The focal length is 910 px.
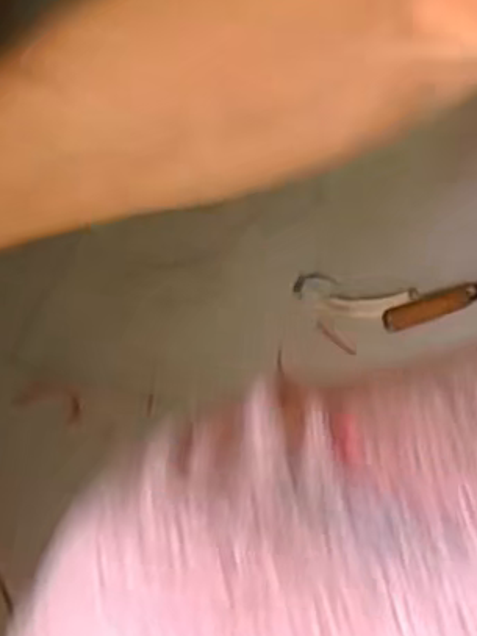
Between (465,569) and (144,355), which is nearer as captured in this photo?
(465,569)

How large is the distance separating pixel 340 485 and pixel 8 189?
14.0 cm

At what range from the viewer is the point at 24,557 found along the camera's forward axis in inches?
30.22

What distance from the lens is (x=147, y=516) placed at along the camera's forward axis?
0.940ft

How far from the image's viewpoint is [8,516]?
78.3cm

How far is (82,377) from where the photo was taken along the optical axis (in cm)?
82.3

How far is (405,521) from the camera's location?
28.1 cm

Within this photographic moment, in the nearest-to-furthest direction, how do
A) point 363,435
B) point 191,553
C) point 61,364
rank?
point 191,553 < point 363,435 < point 61,364

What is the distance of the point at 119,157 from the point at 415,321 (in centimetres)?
59.0

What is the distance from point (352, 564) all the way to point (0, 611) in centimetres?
54.8

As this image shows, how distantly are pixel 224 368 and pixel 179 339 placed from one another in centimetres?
5.0

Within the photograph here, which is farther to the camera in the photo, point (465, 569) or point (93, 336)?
point (93, 336)

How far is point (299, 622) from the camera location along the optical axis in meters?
0.27

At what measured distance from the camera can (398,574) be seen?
27.4 cm

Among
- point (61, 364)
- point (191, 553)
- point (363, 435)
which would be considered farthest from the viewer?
point (61, 364)

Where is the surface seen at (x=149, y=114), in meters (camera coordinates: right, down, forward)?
(-0.027, -0.063, 0.277)

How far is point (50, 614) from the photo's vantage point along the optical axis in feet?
0.99

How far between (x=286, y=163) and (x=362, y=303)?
1.842 ft

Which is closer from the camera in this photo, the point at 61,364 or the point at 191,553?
the point at 191,553

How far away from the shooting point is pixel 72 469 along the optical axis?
79.1 cm

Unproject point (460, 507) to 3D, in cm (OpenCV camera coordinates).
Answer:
(7.0, 5.9, 28.6)

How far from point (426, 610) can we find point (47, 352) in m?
0.60

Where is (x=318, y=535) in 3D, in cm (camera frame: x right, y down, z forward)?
(2.5, 6.6, 27.9)
